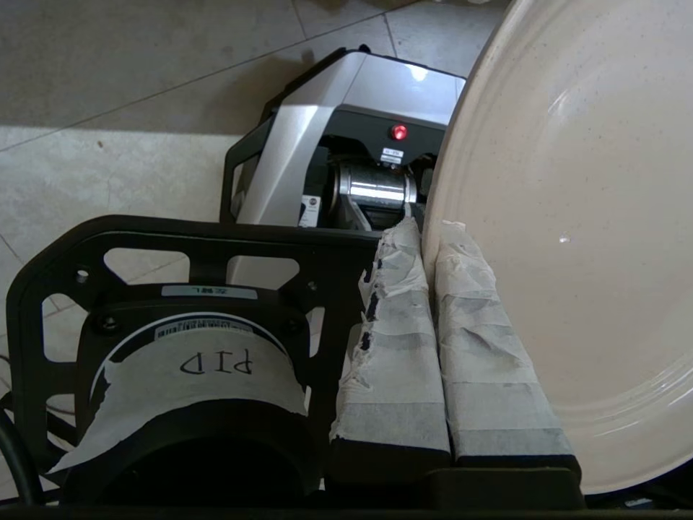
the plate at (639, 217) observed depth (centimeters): 13
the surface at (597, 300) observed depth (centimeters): 14
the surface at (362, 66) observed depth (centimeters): 81
